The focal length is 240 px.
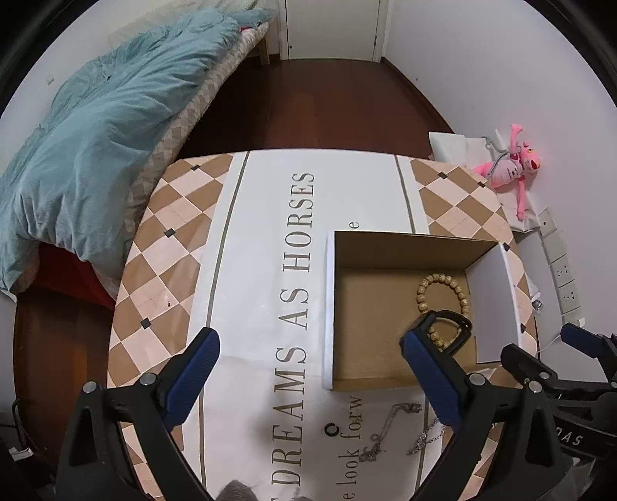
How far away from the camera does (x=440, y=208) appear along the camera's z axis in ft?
0.926

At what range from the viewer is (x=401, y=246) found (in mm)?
200

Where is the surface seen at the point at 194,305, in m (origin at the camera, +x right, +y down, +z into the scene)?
(-0.125, 0.047, 0.228)

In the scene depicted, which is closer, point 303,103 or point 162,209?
point 162,209

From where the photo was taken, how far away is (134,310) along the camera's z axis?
22.2 cm

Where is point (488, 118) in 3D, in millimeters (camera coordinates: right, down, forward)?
(760, -611, 651)

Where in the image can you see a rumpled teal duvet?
(96, 127)

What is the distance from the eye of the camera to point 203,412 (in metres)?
0.181

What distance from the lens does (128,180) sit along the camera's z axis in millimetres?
277

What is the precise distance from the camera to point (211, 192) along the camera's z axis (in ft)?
0.961

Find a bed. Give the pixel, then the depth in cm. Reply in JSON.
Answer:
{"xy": [181, 127], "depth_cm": 41.9}

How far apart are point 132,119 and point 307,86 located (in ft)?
4.629

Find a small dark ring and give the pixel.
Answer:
[331, 430]

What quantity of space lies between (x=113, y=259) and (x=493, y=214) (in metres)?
0.576

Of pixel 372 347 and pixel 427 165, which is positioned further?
pixel 427 165

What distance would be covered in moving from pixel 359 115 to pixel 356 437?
1.367 metres

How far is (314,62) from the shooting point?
4.993 ft

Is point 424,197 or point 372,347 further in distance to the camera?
point 424,197

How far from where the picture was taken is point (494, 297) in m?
0.185

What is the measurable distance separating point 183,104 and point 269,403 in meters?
0.600
